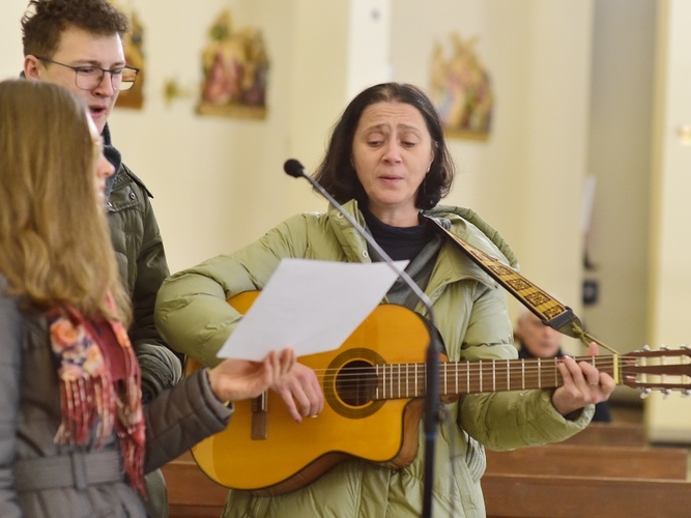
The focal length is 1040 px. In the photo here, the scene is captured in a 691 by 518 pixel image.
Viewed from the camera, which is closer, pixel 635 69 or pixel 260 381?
pixel 260 381

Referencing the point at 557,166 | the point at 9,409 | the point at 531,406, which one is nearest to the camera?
the point at 9,409

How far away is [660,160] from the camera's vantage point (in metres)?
10.8

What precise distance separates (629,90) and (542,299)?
31.6 ft

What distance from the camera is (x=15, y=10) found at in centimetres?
594

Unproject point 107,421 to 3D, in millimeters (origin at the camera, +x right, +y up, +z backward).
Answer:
(-484, -330, -2113)

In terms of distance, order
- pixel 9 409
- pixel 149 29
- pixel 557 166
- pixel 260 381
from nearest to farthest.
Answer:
pixel 9 409 < pixel 260 381 < pixel 149 29 < pixel 557 166

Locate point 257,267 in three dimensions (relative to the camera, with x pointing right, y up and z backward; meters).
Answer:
(-0.26, -0.03, -3.06)

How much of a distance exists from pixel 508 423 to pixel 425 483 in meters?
0.56

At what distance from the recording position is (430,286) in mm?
2934

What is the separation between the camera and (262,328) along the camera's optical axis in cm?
231

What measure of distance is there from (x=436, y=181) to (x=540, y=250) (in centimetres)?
844

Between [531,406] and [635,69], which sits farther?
[635,69]

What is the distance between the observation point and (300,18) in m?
9.07

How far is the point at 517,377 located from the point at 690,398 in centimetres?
869

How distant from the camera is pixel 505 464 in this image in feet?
17.0

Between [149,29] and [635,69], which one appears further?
[635,69]

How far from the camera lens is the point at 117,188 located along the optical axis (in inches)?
118

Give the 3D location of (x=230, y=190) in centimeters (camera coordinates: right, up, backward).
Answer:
(-113, 68, -1024)

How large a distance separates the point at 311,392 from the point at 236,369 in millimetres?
392

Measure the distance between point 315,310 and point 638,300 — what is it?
404 inches

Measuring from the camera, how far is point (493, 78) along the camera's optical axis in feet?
38.4

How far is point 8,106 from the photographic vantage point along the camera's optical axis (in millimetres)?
2064
